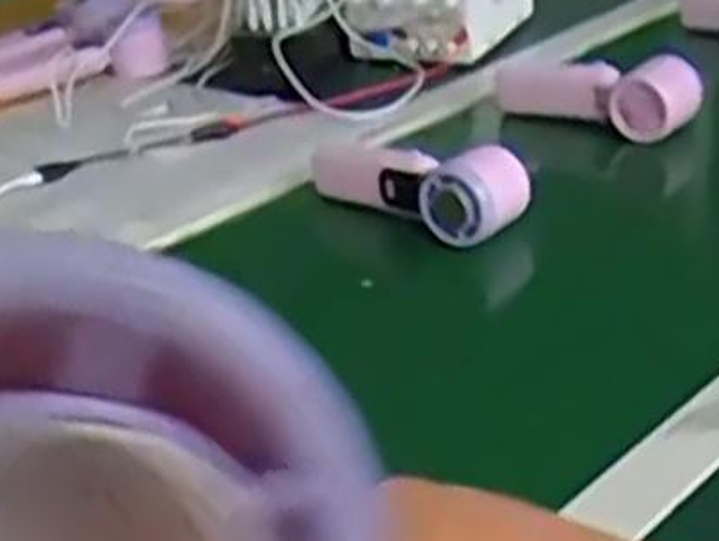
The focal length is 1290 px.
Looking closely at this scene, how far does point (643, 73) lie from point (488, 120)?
0.164 meters

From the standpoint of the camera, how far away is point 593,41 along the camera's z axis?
128.4 cm

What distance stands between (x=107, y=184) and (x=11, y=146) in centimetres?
12.8

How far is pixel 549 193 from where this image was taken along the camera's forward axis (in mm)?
1084

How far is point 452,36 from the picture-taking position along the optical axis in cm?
120.3

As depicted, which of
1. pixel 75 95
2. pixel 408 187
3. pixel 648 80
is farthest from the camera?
pixel 75 95

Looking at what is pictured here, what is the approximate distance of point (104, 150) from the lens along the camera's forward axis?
1.059 meters

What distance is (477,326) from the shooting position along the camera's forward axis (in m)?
0.918

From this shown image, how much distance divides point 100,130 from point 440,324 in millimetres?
364

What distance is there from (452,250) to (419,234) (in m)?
0.030

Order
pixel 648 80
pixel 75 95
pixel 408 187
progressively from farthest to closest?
pixel 75 95 → pixel 648 80 → pixel 408 187

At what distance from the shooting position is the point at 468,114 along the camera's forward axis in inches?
45.07

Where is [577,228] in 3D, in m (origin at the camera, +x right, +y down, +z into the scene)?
(0.183, -0.035, 1.077)

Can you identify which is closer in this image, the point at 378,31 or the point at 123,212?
the point at 123,212

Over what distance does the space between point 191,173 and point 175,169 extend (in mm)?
14

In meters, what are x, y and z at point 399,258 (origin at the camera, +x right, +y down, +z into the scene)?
(0.029, -0.008, 0.924)

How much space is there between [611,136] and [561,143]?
46mm

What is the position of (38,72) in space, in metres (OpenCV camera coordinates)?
(-0.290, -0.179, 1.180)

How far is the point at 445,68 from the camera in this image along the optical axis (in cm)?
121.5

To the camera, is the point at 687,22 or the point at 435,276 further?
the point at 687,22

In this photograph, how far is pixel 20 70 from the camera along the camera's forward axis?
1.194 meters

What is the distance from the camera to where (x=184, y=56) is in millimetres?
1286

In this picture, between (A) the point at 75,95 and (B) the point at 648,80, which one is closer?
(B) the point at 648,80
